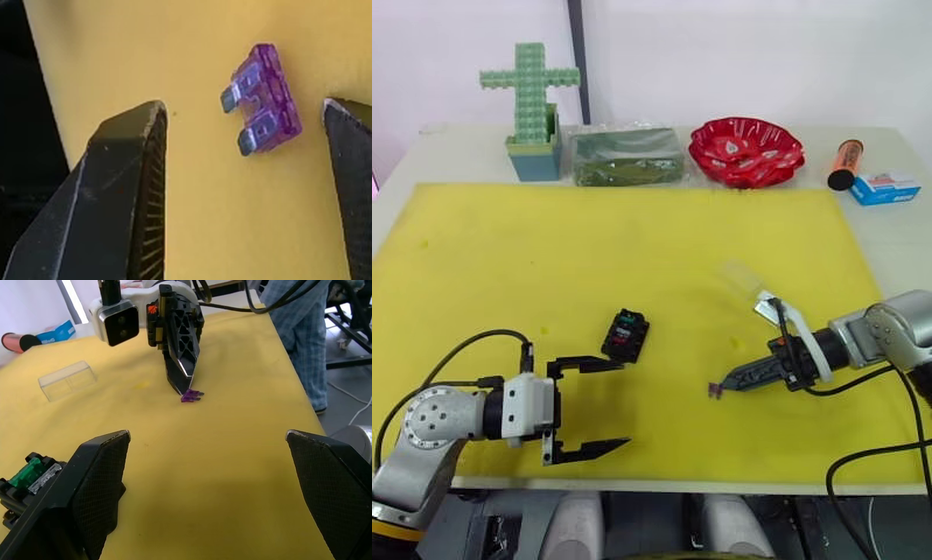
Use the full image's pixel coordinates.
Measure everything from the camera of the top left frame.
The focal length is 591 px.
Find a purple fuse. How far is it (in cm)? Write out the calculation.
Location: (261, 101)
Opposite edges: (244, 61), (273, 147)
Span in the image = sqrt((273 - 244)**2 + (147 - 61)**2) = 91 px
Actual span ~ 1.7 cm
Distance from the camera = focal length * actual span / span in the image = 591 * 1.7 / 91 = 11.0 cm
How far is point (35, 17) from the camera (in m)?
0.248
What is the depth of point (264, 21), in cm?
11.8
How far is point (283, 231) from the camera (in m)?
0.112
